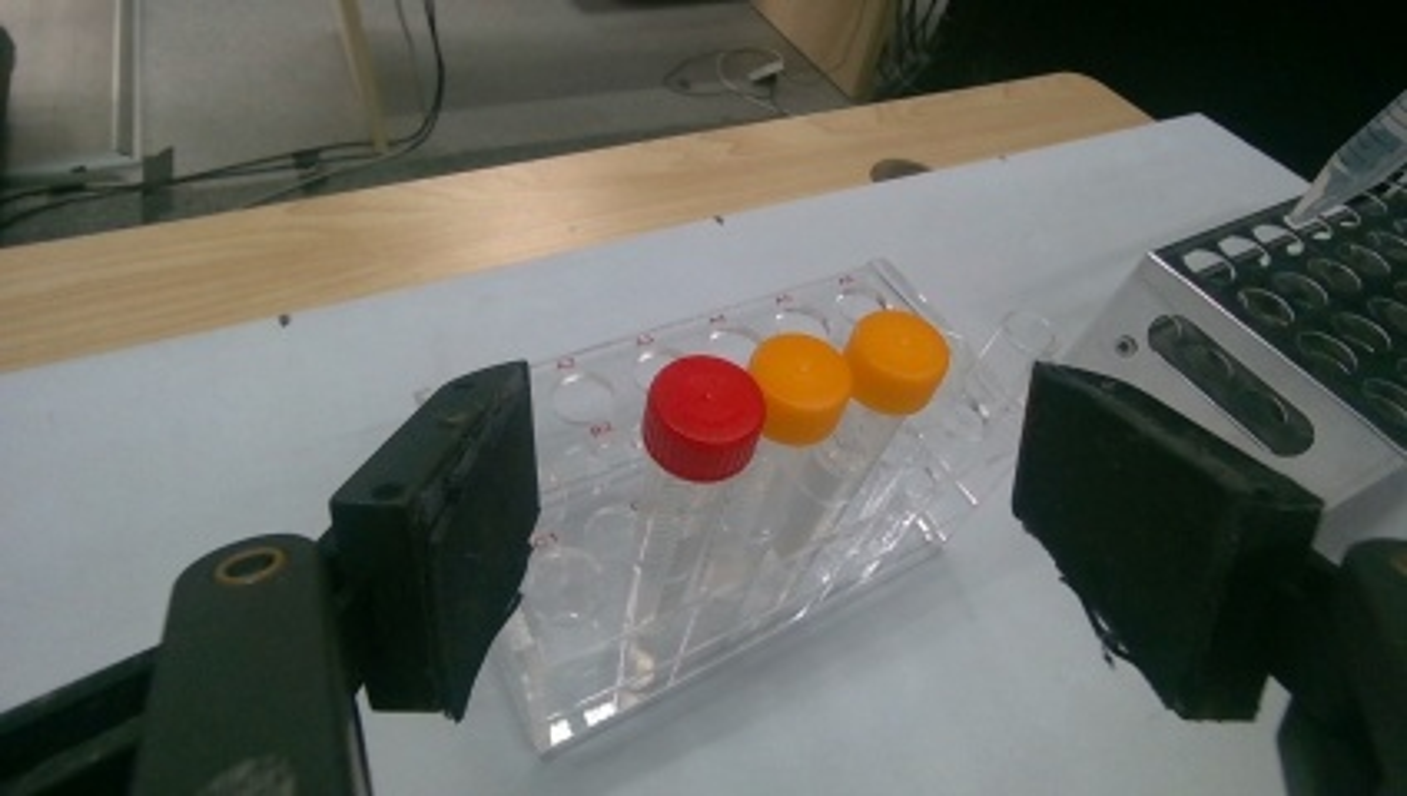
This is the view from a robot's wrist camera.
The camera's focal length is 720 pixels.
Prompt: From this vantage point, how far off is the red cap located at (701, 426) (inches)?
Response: The estimated depth of the red cap located at (701, 426) from the camera is 4.7in.

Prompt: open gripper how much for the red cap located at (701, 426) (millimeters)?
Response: To grasp the red cap located at (701, 426), the gripper must open about 19mm.

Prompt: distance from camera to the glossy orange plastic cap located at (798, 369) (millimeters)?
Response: In camera coordinates, the glossy orange plastic cap located at (798, 369) has a depth of 138mm.

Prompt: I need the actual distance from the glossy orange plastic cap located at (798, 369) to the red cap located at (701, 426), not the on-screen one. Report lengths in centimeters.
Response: From the glossy orange plastic cap located at (798, 369) to the red cap located at (701, 426) it is 2.8cm.

